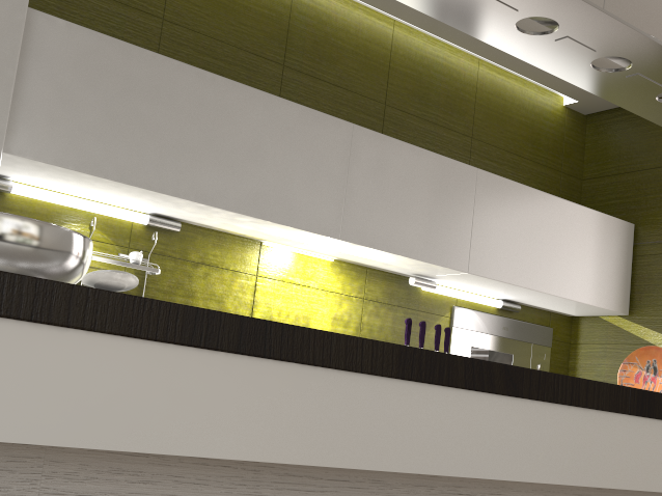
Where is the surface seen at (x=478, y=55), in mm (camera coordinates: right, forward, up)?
(658, 4123, 855)

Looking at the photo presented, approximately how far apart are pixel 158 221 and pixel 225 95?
50 cm

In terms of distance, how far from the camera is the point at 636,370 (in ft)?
8.81

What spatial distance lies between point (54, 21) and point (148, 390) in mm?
1825

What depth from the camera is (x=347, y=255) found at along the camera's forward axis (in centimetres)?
356

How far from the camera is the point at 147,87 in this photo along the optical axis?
2.85 m

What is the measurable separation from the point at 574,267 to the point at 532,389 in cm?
254

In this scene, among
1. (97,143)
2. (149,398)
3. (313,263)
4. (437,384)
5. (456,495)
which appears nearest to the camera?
(149,398)

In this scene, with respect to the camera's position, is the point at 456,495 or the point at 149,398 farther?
the point at 456,495

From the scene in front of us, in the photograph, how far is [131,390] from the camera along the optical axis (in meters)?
1.16

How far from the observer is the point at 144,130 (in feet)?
9.30

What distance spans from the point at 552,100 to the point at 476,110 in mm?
547

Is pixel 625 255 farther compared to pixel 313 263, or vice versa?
pixel 625 255

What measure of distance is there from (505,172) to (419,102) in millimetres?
596

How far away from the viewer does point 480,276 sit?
368 centimetres

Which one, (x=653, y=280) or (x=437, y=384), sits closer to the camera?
(x=437, y=384)

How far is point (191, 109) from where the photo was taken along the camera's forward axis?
2.94 metres

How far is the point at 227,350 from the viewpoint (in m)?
1.24

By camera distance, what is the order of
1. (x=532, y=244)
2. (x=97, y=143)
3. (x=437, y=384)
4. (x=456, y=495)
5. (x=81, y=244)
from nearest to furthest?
(x=81, y=244) < (x=437, y=384) < (x=456, y=495) < (x=97, y=143) < (x=532, y=244)

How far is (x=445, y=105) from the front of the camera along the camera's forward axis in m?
4.10

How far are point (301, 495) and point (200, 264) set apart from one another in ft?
6.02

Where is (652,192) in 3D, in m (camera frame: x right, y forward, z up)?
(1.50, 4.31, 0.26)

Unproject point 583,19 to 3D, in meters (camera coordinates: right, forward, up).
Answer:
(0.59, 2.16, 0.53)
